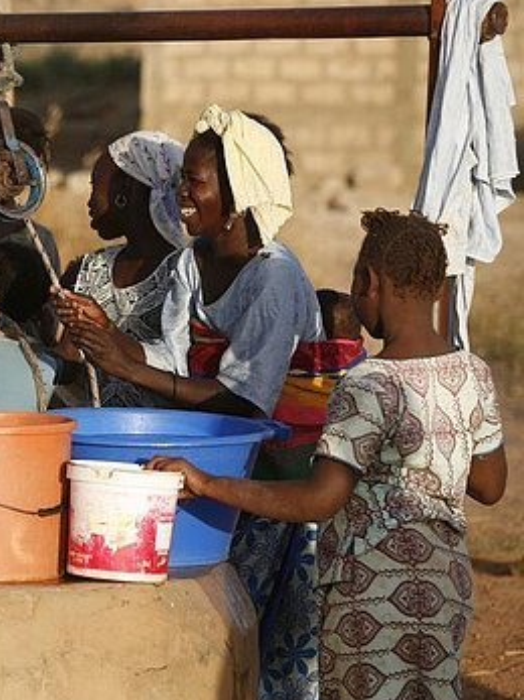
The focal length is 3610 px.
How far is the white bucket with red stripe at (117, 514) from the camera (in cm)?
700.5
